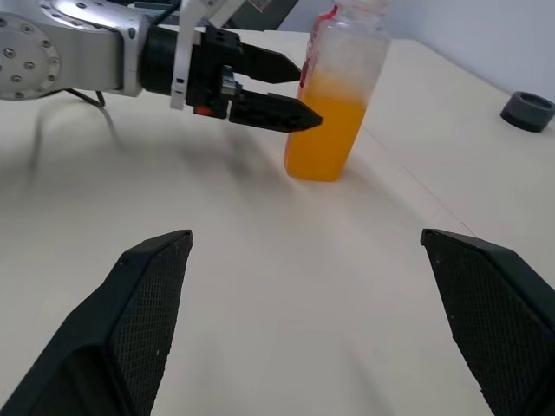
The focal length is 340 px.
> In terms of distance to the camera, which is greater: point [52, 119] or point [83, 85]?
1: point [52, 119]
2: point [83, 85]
1
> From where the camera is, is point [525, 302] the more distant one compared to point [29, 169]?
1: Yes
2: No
2
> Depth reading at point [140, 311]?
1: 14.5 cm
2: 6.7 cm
2
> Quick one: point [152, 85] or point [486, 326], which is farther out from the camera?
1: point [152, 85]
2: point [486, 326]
1
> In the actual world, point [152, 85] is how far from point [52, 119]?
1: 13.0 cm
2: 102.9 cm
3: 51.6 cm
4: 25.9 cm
1
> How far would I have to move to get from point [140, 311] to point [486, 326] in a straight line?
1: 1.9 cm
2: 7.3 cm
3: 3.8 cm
2
